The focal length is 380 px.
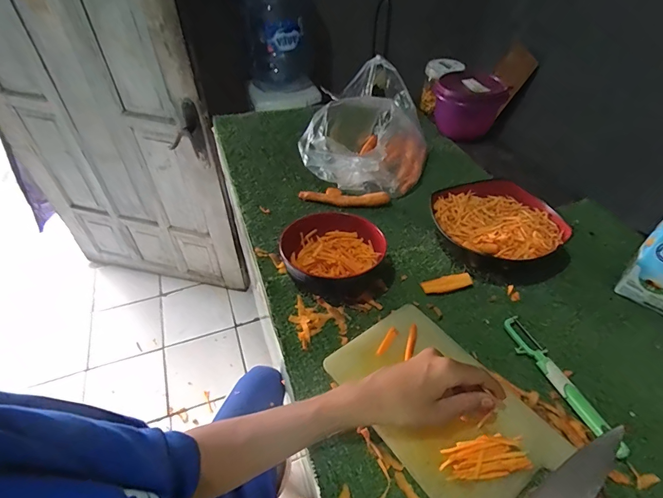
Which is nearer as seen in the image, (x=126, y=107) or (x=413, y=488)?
(x=413, y=488)

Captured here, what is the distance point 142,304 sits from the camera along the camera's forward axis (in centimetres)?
189.2

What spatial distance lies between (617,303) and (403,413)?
1.236 feet

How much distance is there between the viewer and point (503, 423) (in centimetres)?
39.5

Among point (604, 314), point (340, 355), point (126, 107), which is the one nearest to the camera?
point (340, 355)

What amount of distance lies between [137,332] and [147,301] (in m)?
0.178

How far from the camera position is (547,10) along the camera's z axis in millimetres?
1567

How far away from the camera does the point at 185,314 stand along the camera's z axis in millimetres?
1835

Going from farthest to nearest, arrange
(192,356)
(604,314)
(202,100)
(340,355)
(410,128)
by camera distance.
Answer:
1. (192,356)
2. (202,100)
3. (410,128)
4. (604,314)
5. (340,355)

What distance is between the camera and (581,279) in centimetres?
54.9

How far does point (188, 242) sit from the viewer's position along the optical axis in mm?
1745

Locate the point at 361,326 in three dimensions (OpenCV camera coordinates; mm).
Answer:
(39, 101, 491)

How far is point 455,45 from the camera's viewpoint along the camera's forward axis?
5.966 feet

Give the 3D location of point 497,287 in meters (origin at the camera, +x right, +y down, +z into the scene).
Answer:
(0.240, 0.056, 0.544)

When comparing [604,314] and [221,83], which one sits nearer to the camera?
[604,314]

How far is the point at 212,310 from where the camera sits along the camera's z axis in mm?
1819

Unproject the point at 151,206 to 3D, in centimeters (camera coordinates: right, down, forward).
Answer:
(-79.3, -18.7, 166.1)

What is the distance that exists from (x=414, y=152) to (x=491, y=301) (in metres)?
0.377

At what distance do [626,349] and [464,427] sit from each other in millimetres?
247

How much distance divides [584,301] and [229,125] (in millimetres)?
783

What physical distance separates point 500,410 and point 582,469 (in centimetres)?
9.0

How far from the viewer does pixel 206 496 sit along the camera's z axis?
35.2cm

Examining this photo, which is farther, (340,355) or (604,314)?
(604,314)
